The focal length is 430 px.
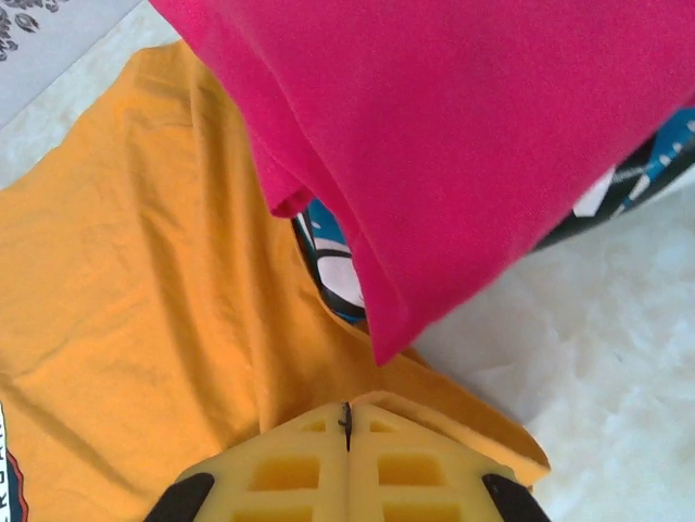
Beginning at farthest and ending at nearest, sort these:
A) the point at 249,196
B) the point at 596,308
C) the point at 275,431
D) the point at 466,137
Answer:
the point at 249,196 > the point at 596,308 > the point at 466,137 > the point at 275,431

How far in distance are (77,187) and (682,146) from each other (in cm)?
36.8

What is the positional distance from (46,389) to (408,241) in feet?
0.968

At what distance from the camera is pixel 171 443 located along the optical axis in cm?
24.7

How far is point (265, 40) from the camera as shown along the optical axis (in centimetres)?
15.1

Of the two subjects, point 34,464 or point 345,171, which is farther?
point 34,464

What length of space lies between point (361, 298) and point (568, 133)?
0.342 feet

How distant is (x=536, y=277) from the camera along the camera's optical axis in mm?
199

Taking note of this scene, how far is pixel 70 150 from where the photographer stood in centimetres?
33.8

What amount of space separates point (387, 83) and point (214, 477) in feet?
0.369

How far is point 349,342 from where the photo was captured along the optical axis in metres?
0.220

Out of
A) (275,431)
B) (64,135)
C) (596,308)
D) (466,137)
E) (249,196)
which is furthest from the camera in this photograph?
(64,135)

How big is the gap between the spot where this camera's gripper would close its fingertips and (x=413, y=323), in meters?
0.043

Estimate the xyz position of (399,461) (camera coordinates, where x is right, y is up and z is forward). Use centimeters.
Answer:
(0.9, -3.3, 7.2)

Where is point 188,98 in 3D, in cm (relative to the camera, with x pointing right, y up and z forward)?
(-11.4, 12.0, 30.4)

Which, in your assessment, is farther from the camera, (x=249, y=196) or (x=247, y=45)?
(x=249, y=196)

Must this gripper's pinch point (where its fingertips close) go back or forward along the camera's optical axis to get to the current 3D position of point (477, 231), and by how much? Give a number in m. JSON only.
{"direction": "forward", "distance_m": 0.021}

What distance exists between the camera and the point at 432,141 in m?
0.120

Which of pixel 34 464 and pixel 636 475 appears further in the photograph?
pixel 34 464

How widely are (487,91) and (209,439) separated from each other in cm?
22.3

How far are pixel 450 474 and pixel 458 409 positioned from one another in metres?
0.130

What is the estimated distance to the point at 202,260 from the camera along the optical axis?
0.266 metres

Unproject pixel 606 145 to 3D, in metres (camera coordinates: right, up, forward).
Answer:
(0.065, 0.030, 0.106)

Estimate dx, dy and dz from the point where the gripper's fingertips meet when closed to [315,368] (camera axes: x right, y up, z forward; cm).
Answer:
(-1.7, -1.8, 12.9)

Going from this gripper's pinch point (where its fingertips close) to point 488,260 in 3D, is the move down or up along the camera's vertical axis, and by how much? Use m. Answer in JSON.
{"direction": "up", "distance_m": 0.037}

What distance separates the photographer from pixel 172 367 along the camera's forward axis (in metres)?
0.259

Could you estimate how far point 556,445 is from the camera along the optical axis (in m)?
0.182
